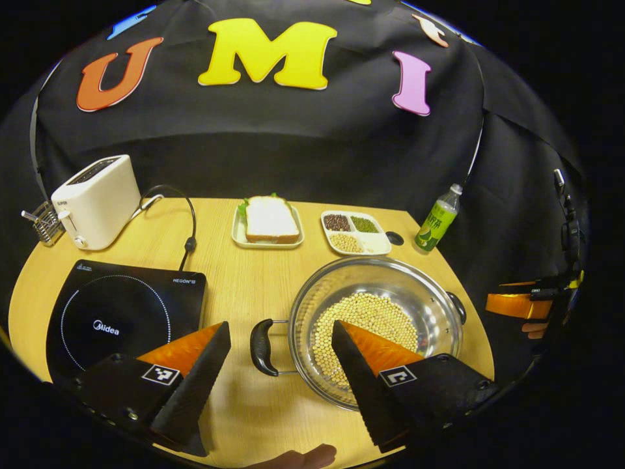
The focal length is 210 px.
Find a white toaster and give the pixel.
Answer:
(97,202)

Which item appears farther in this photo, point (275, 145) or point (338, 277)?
point (275, 145)

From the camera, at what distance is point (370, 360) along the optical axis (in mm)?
91

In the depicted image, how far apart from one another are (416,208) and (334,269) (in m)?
0.610

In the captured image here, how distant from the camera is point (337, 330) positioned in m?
0.145

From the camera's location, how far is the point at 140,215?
35.6cm

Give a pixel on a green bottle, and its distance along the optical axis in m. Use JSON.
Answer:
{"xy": [439, 218], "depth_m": 0.389}

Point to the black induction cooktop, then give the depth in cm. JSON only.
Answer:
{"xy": [124, 313], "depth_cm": 15.3}

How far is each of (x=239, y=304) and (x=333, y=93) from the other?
0.583 metres

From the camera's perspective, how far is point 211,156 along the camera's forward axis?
0.468 meters

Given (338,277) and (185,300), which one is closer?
(185,300)

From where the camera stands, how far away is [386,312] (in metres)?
0.300

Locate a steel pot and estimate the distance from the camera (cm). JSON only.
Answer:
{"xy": [329, 286], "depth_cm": 27.6}

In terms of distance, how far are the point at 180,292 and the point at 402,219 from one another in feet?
1.891

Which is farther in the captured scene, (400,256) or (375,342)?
(400,256)

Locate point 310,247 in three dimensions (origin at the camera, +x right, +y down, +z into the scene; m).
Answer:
(-0.003, 0.027, 0.395)

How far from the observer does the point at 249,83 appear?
366 mm

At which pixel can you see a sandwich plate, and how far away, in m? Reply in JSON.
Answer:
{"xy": [267, 225], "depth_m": 0.372}

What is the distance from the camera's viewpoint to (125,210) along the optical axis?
31.2cm

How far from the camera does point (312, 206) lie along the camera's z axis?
0.507 meters

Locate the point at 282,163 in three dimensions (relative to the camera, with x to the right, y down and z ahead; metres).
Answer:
(-0.080, -0.226, 0.544)

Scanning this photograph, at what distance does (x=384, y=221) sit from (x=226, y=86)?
571 mm
